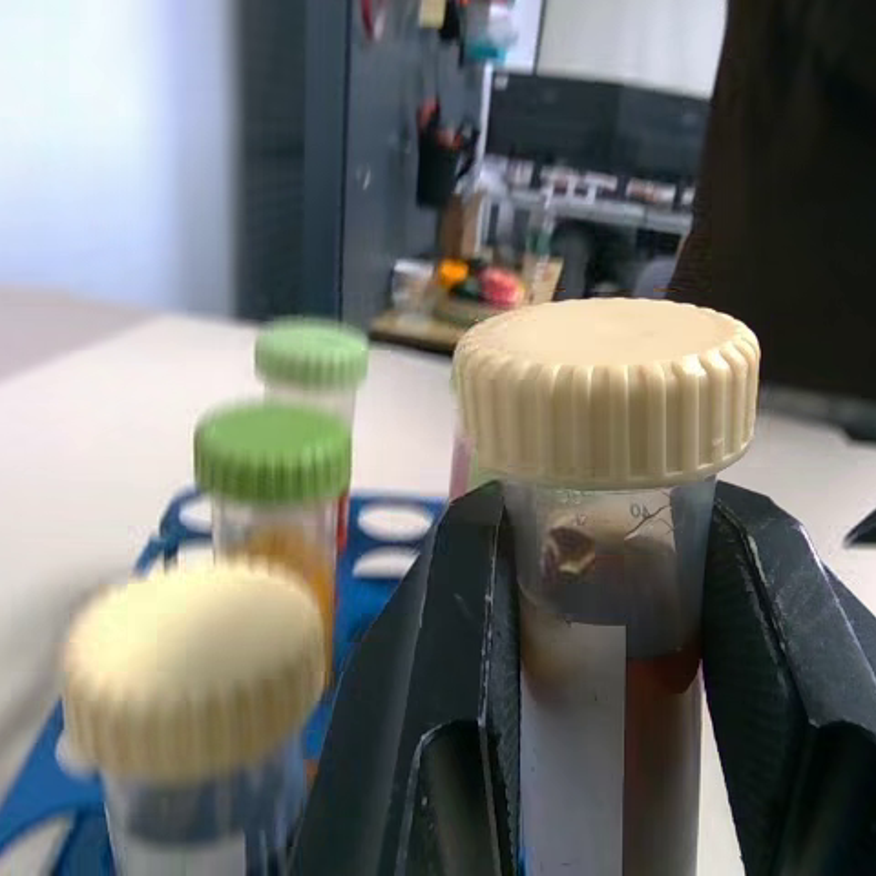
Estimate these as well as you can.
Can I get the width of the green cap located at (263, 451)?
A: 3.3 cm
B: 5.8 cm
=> A
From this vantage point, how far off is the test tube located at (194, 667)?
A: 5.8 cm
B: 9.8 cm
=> B
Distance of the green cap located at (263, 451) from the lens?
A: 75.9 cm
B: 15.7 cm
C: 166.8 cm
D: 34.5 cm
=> B
